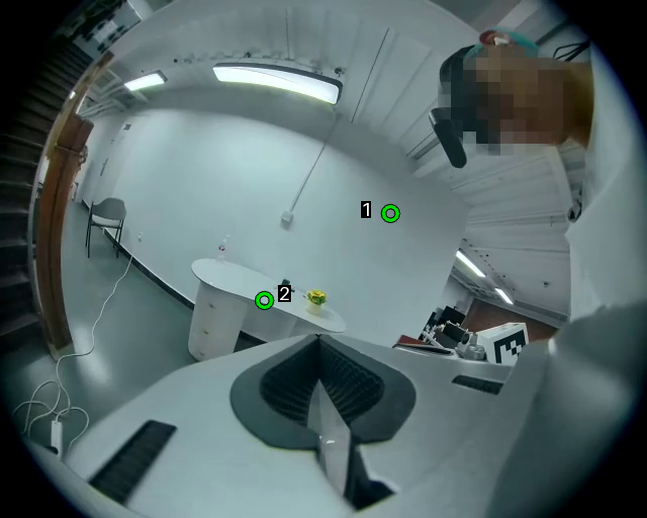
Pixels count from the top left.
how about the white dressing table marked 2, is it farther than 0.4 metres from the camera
Yep
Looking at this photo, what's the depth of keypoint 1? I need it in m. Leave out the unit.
1.40
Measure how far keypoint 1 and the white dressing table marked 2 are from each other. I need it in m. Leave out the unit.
1.37
